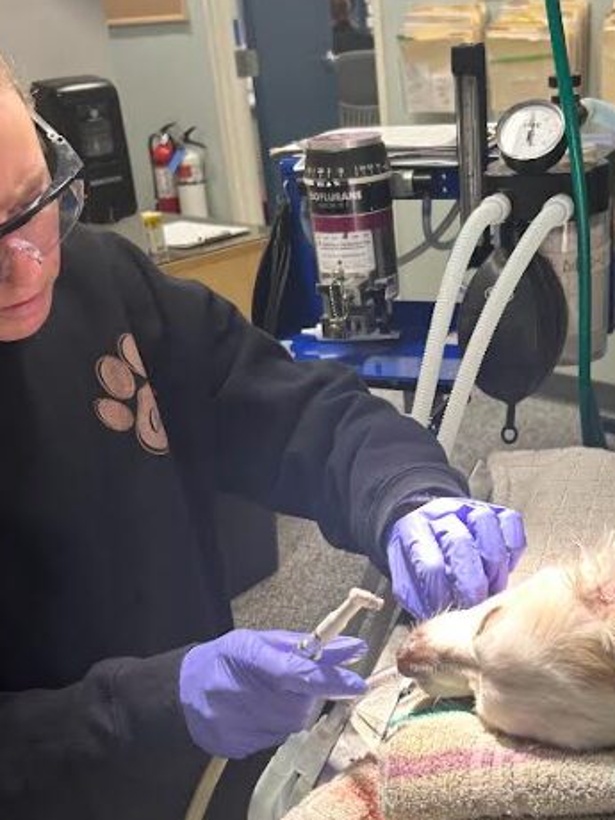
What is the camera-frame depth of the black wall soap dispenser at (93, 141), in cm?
235.4
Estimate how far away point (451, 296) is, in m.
1.604
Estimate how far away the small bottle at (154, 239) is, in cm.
279.5
